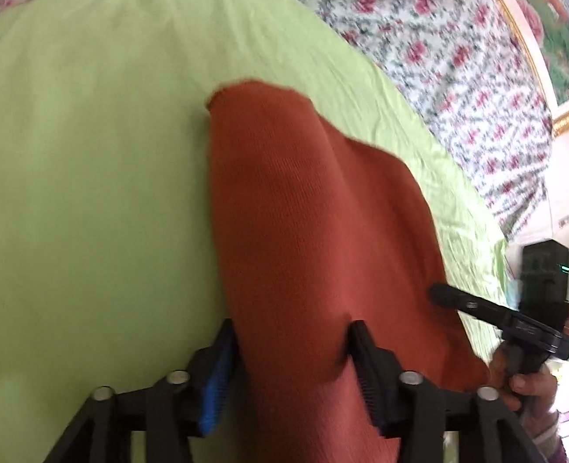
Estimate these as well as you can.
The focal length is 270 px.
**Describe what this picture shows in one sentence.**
A reddish-brown cloth is bunched up on a light green sheet between black gripper fingers, with floral fabric and another black gripper held by a hand in view on the right.

**am i right that the spot at x=138, y=231 is further from camera than the point located at x=432, y=49**
nope

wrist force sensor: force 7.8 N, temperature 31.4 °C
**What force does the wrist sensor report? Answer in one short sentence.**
The wrist sensor reports a force of 7.8 N.

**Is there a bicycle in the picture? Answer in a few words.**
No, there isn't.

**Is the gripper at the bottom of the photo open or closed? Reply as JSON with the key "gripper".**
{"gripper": "open"}

